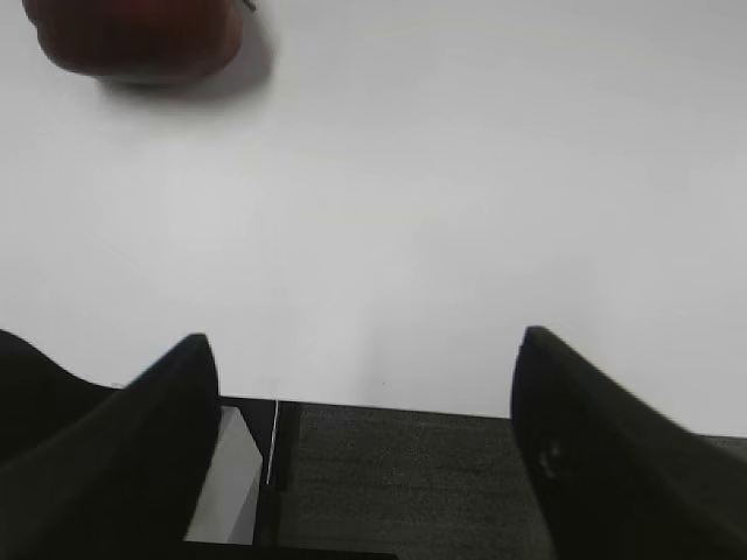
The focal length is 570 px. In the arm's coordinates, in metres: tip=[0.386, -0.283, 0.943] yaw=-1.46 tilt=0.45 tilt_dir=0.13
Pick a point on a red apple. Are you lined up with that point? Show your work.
Red apple: pixel (146, 41)
Where the gripper would land: (367, 319)
Error right in the picture ≈ -0.084 m
Error up in the picture ≈ 0.111 m
Picture right, in the arm's axes = (cos(yaw), sin(yaw)) = (cos(-1.46), sin(-1.46)) = (0.111, -0.994)
Picture up, in the arm's axes = (-sin(yaw), cos(yaw)) = (0.994, 0.111)
Move = error right × picture right + error up × picture up = -0.084 × (0.111, -0.994) + 0.111 × (0.994, 0.111) = (0.101, 0.096) m
Target = tip + move = (0.386, -0.283) + (0.101, 0.096) = (0.487, -0.187) m
Length of the move = √(0.101² + 0.096²) = 0.139 m
Lined up (within 0.02 m)? 0.139 ≥ 0.02, so no
